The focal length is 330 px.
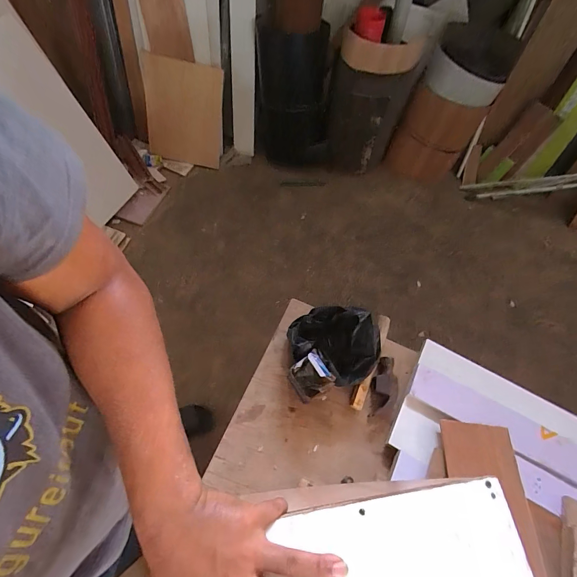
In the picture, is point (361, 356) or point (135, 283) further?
point (361, 356)

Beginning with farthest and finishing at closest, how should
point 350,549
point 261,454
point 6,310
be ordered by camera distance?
point 261,454 → point 350,549 → point 6,310

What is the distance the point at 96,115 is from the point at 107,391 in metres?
1.948

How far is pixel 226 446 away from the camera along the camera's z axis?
0.641 m

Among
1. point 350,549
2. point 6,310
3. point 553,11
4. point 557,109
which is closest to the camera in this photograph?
point 6,310

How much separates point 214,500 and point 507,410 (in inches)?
24.42

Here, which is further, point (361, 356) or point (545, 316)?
point (545, 316)

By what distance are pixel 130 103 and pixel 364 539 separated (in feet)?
7.310

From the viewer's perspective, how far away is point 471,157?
1.978m

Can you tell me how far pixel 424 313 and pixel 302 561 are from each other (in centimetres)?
160.5

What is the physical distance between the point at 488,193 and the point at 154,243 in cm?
199.3

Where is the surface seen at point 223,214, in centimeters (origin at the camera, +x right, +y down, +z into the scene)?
(-38.2, -43.5, 193.4)

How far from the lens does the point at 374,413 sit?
2.180 ft

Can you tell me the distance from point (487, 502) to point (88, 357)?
1.399 feet

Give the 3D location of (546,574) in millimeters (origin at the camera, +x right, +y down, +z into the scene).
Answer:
(411, 456, 526)

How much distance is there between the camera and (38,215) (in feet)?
0.767

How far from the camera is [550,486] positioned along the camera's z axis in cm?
59.4

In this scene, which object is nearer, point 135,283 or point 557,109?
point 135,283

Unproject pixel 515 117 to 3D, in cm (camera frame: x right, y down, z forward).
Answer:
(125.4, -94.5, 182.1)

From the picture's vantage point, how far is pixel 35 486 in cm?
26.9

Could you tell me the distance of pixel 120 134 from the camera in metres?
1.810

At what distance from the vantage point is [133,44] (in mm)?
1544

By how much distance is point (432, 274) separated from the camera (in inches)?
71.61
